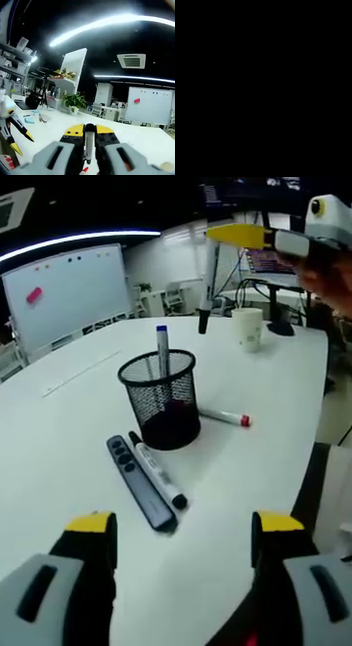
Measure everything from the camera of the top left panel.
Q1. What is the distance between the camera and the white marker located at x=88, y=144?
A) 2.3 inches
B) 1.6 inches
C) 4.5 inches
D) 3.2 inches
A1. C) 4.5 inches

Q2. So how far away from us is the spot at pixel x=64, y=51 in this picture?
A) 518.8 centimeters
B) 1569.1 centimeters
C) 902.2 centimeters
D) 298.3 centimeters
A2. D) 298.3 centimeters

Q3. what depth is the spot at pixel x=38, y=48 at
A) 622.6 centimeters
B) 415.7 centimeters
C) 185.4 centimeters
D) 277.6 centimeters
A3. D) 277.6 centimeters

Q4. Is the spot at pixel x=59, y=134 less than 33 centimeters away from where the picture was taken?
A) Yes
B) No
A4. B) No

